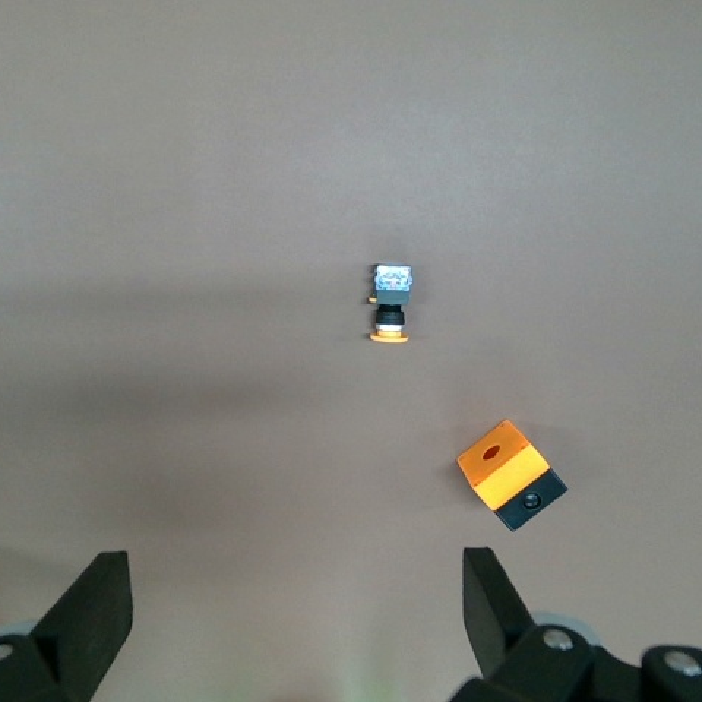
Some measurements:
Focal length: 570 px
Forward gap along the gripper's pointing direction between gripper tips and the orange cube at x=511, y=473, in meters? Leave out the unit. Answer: 0.373
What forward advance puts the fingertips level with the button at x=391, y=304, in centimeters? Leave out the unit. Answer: 41.8
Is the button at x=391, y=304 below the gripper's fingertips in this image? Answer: no
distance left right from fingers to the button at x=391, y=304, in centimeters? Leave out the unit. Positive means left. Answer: -7.2
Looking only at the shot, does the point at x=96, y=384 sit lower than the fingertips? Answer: no
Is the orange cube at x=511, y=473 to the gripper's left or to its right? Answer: right
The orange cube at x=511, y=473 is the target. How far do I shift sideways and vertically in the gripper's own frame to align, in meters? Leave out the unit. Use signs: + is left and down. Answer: (-0.186, 0.101)
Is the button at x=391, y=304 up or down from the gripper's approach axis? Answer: up
